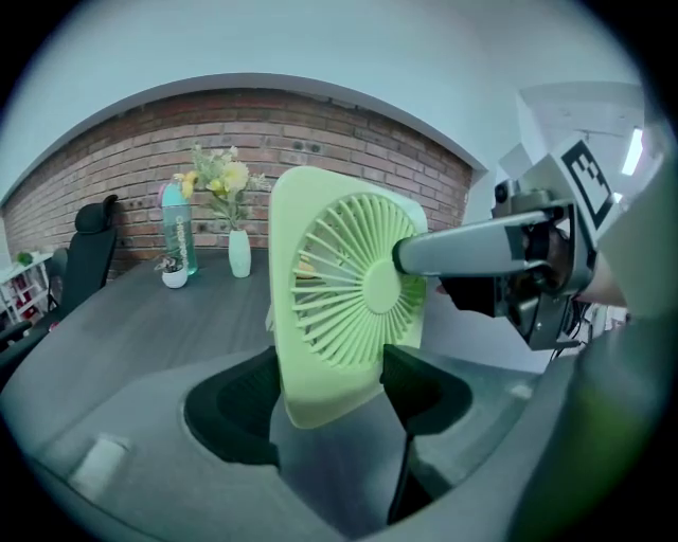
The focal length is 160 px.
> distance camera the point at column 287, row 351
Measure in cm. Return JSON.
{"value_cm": 7}
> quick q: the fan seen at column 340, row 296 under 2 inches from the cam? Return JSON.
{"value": false}
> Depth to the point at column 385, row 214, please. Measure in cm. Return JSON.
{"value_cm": 10}
